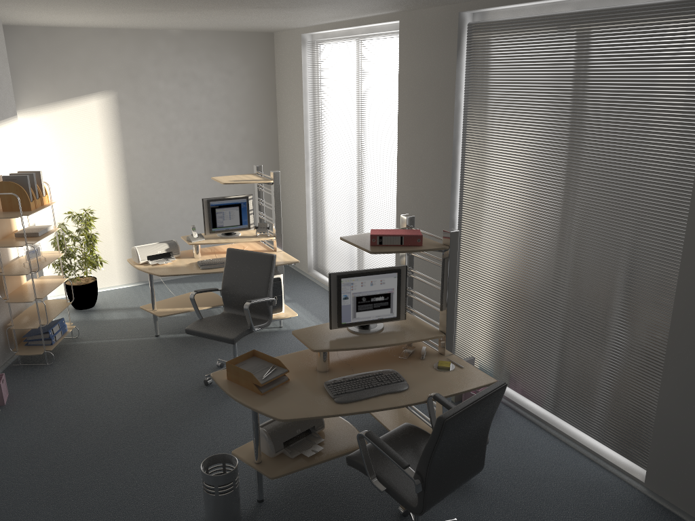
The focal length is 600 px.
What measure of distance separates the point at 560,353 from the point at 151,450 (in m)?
2.95

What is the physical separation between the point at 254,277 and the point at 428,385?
2085 millimetres

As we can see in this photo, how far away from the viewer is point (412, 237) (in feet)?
12.1

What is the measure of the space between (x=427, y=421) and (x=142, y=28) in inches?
205

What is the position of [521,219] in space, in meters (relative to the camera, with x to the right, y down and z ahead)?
(1.27, -0.30, 4.40)

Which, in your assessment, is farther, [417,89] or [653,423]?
[417,89]

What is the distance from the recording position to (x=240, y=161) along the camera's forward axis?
7.75m

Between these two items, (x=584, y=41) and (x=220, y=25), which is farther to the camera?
(x=220, y=25)

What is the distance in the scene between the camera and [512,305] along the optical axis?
182 inches

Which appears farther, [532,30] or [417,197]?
[417,197]

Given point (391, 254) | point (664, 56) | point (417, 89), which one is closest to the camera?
point (664, 56)

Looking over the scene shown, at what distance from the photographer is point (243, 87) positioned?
7.53m

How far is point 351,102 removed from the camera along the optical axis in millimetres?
6257

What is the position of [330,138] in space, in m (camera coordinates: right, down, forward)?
(-0.19, -1.38, 6.82)

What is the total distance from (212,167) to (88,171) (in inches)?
56.9

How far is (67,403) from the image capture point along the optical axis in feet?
15.7

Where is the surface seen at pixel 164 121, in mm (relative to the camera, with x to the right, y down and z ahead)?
(-2177, -1660, 7163)

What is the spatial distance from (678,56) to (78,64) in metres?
5.87

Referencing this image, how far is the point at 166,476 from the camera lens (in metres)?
3.91

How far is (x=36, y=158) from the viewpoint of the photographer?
6602 mm

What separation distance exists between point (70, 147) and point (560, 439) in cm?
582

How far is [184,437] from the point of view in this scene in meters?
4.32

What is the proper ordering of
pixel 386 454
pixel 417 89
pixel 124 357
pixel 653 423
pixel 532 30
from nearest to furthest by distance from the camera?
1. pixel 386 454
2. pixel 653 423
3. pixel 532 30
4. pixel 417 89
5. pixel 124 357
